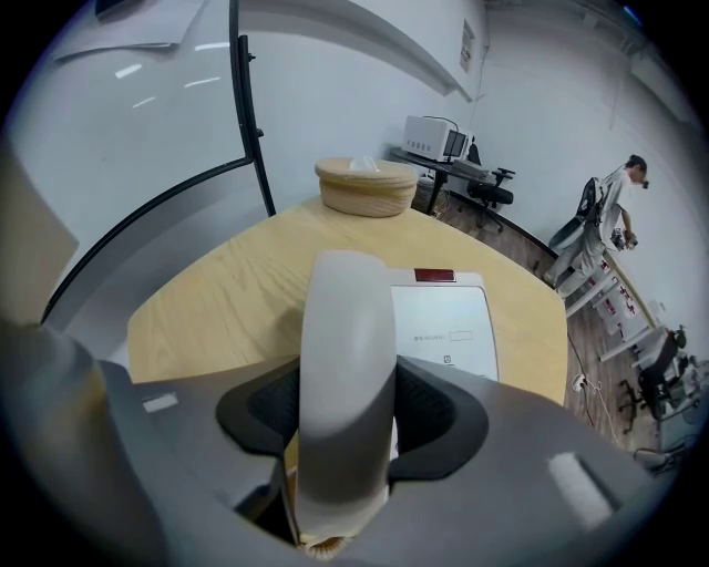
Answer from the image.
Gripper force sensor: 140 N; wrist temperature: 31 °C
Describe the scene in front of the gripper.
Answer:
A gripper is around a smooth, pale, elongated object above a light wooden table, with a woven basket and a flat white item also on the table. Behind it is a white-walled room with a desk and chair at the back. On the right, someone wearing a backpack stands beside another table.
How do point (454, 266) and the white telephone handset located at (346, 367) compare, which is closer to the camera?
Answer:
the white telephone handset located at (346, 367)
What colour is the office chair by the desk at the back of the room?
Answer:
The office chair by the back desk is black.
Does the camera see point (396, 228) from a shorter distance than point (277, 377)?
Answer:
nope
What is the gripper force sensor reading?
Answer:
The gripper force sensor reads 140 N.
Is it the case that point (224, 348) lies farther from the camera than point (332, 203)?
Answer:
nope
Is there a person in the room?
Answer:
Yes, a person is standing on the right side of the room.
